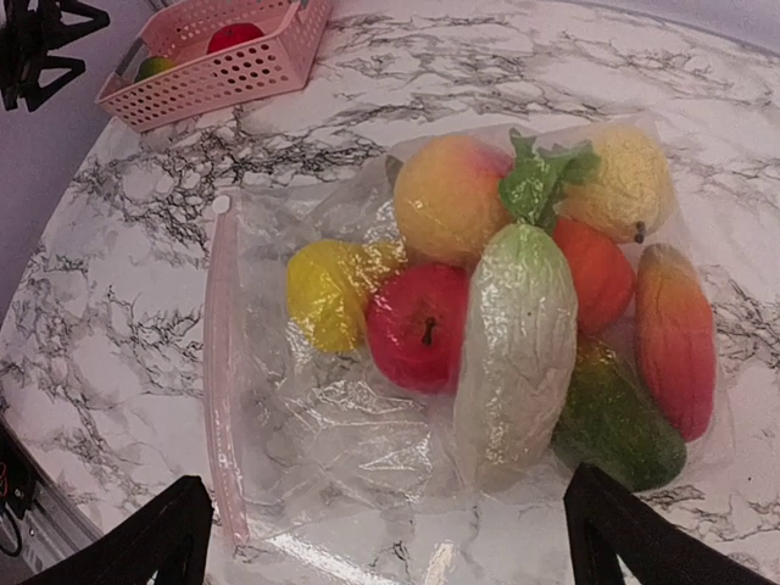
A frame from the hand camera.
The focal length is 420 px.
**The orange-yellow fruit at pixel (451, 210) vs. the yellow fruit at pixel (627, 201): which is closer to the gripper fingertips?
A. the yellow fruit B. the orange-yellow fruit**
B

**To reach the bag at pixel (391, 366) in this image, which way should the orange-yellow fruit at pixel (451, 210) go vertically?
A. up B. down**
B

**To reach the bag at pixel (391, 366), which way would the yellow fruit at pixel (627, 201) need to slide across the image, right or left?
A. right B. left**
B

